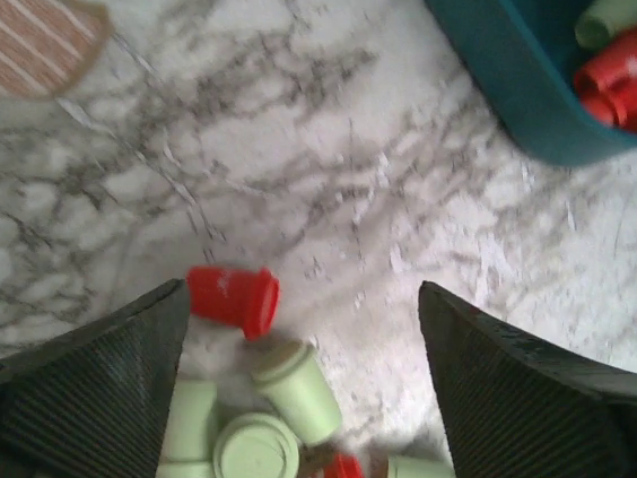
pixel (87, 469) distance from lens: 8.2 cm.
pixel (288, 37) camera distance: 27.6 cm.
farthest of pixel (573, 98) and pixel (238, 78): Pixel (238, 78).
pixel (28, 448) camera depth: 6.4 cm.
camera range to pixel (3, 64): 21.6 cm.
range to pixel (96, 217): 23.8 cm.
